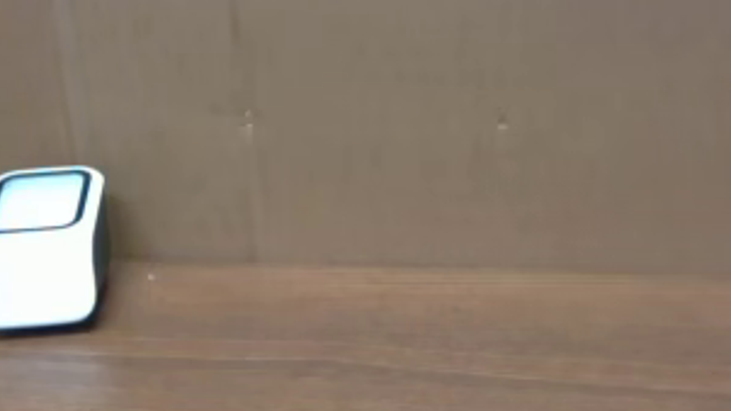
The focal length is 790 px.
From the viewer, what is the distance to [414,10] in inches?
22.77

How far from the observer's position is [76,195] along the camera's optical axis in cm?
57.3

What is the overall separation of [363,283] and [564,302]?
15.0 cm

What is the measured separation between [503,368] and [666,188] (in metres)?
0.206

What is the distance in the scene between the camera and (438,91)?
0.594 m

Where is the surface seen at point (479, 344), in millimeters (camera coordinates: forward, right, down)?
(517, 74, 92)

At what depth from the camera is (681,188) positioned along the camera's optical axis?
1.949ft

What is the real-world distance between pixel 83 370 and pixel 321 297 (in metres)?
0.181

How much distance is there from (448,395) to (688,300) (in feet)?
0.712

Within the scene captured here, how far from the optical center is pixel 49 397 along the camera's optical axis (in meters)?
0.461

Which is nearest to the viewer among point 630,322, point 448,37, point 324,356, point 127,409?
point 127,409

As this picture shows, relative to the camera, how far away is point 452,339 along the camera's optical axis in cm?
52.5

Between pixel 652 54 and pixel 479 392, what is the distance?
27.1 cm

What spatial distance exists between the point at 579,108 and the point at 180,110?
0.299 meters

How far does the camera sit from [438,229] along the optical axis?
62.6 cm

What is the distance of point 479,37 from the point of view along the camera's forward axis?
0.578m

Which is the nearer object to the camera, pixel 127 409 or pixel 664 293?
pixel 127 409

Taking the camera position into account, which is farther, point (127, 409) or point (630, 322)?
point (630, 322)

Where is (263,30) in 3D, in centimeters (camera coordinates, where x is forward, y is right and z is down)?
(59.4, -7.6, -12.8)

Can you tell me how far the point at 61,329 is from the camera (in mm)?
544

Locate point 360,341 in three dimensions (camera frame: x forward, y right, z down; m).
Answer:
(0.523, -0.004, 0.091)

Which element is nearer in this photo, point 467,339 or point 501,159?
point 467,339

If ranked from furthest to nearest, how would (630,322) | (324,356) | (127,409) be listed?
(630,322), (324,356), (127,409)
